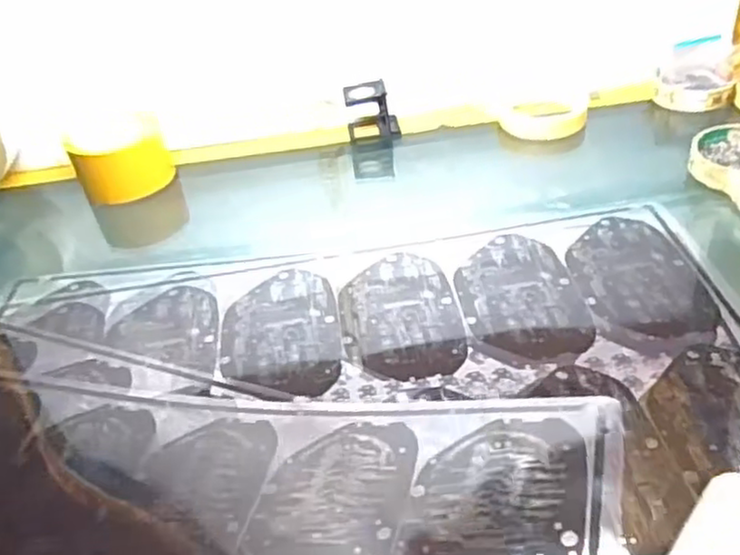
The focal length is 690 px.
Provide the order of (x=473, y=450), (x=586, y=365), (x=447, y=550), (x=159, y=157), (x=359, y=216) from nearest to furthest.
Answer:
(x=447, y=550)
(x=473, y=450)
(x=586, y=365)
(x=159, y=157)
(x=359, y=216)

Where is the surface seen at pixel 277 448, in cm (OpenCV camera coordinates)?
(-5.6, 10.3, 41.3)

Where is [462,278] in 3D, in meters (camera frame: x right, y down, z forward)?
(0.073, 0.001, 0.543)

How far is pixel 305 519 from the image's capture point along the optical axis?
357mm

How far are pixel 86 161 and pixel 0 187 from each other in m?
0.112

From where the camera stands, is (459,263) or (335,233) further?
(335,233)

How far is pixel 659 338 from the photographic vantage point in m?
0.469

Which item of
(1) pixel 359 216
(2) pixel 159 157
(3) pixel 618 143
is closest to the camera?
(2) pixel 159 157

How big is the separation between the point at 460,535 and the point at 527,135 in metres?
0.523

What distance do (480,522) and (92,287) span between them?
408 millimetres

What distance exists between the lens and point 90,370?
1.656 ft

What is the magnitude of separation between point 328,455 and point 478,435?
0.287 ft

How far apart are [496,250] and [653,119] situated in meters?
0.335

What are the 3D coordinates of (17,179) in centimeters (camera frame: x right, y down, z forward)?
(-37.8, -10.5, 74.6)

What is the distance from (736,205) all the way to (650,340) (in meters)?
0.193

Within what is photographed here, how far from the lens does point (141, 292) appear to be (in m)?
0.576

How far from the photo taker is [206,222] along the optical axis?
852mm

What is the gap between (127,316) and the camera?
1.801 ft

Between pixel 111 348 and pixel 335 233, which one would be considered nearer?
pixel 111 348

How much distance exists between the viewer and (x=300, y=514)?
0.361 m

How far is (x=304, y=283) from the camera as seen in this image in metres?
0.558

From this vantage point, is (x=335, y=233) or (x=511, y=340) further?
(x=335, y=233)

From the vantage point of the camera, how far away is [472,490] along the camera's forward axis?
1.103 ft
